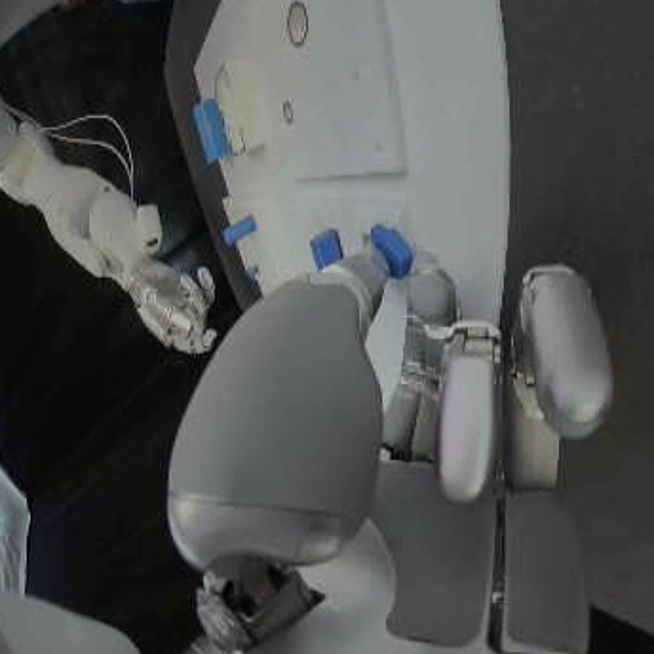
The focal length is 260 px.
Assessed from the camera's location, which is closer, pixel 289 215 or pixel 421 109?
pixel 421 109

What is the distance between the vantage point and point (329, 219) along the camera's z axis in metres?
0.18

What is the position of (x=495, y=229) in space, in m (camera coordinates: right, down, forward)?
(0.074, -0.035, 0.095)

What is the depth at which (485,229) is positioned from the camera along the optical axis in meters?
0.10

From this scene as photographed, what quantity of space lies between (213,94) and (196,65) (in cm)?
7.8

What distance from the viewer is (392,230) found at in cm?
13.3

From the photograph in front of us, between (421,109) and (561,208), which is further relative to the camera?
(421,109)

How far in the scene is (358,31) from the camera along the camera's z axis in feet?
0.29

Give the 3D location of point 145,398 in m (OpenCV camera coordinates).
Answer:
(-0.711, 0.227, 0.862)

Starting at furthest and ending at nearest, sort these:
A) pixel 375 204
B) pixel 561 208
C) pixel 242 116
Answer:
pixel 242 116 > pixel 375 204 > pixel 561 208

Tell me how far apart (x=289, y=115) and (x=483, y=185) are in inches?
5.32

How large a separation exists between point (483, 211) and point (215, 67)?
0.993ft

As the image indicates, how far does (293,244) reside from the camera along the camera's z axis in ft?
0.81

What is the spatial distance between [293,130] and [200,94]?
0.26 meters

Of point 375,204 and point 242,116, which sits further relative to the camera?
point 242,116

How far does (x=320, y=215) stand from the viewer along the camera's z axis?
0.19 metres

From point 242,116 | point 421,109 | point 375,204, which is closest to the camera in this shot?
point 421,109

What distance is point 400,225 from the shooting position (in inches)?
5.26

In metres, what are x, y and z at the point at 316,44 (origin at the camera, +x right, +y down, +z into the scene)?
(-0.010, -0.124, 0.109)

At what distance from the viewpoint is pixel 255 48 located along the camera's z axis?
0.15 m

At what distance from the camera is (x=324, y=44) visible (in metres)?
0.10

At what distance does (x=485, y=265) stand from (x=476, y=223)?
0.02 m

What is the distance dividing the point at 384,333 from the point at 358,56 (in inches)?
5.88
